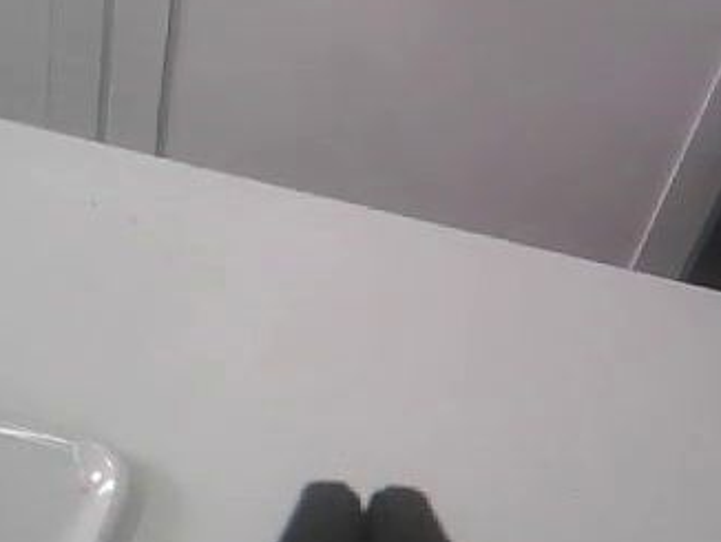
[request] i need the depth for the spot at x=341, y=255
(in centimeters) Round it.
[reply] 67 centimeters or so.
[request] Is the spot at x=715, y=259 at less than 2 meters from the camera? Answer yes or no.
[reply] Yes
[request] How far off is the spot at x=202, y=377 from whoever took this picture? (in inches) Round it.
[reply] Roughly 22 inches from the viewpoint.
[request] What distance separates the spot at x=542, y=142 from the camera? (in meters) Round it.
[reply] Estimated at 1.11 meters.
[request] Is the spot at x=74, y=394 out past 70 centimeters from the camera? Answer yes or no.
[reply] No
